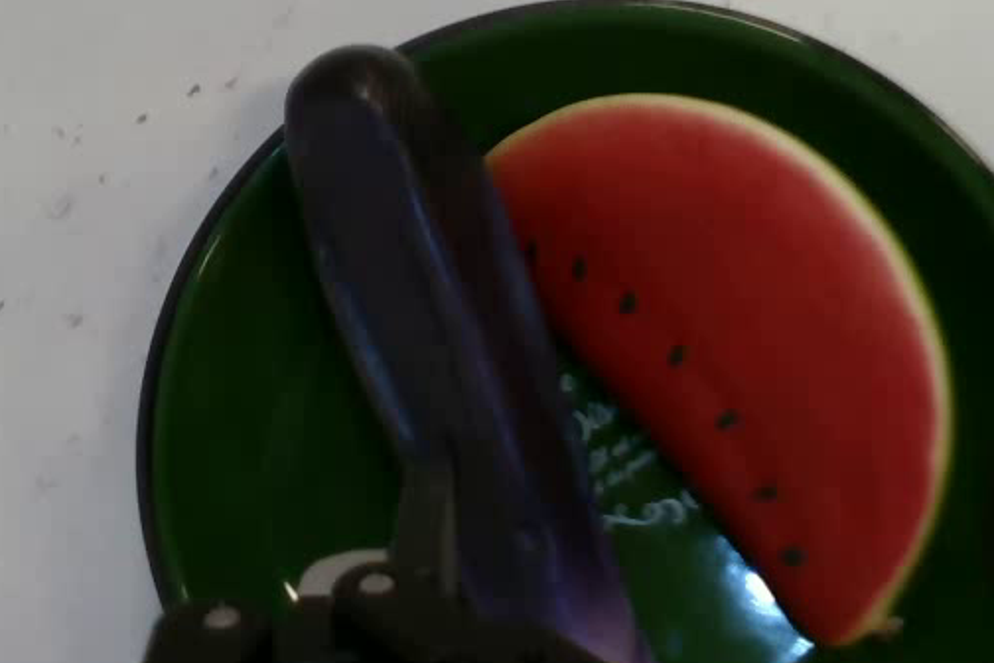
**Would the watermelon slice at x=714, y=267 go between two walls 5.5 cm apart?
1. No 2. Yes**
1.

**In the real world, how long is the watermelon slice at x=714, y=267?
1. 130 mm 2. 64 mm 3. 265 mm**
1.

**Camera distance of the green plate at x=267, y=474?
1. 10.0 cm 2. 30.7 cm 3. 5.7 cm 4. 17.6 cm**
2.

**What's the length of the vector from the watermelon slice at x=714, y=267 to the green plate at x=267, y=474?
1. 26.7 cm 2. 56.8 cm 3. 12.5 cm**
3.

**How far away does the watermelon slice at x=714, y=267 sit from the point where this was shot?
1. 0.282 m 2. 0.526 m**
1.

